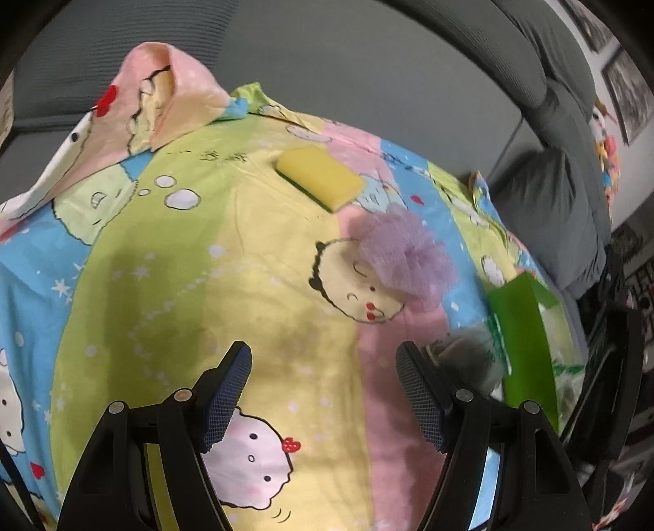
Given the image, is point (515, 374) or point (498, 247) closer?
point (515, 374)

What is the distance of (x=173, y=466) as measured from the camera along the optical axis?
4.2cm

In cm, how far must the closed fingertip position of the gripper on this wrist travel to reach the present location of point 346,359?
6.5

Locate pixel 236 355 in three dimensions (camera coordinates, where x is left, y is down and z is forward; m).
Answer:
(0.037, 0.032, 0.098)

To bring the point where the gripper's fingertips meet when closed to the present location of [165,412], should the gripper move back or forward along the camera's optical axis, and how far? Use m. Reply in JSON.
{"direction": "back", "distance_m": 0.070}

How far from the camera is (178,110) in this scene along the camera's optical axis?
0.678 feet

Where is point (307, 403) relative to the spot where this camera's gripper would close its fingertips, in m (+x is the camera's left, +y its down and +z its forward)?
(0.012, 0.051, 0.028)

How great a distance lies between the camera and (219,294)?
0.175m

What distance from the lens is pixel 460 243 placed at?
362 millimetres

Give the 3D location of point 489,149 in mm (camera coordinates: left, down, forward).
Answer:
(-431, -338, 492)

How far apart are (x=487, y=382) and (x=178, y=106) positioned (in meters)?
0.399

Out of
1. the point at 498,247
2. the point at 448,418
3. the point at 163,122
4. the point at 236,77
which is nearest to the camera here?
the point at 448,418

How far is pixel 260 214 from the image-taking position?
0.760 ft

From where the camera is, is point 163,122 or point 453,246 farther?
point 453,246

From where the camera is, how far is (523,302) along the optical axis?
9.47 inches

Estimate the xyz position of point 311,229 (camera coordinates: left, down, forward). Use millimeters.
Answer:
(13, -48, 245)

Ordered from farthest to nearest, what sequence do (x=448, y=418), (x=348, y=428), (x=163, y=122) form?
(x=163, y=122), (x=348, y=428), (x=448, y=418)

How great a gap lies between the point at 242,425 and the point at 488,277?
0.392m

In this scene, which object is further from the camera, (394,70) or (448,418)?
(394,70)

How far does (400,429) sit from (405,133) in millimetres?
538

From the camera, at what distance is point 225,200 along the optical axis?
0.740 ft

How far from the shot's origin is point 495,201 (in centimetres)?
55.7

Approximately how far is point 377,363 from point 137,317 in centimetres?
18.7

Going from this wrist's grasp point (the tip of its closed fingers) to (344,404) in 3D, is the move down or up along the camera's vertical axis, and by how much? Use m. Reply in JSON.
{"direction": "down", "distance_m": 0.057}

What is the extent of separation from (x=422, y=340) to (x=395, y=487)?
0.139 m

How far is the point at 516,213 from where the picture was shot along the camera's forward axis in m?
0.495

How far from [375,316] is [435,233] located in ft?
0.653
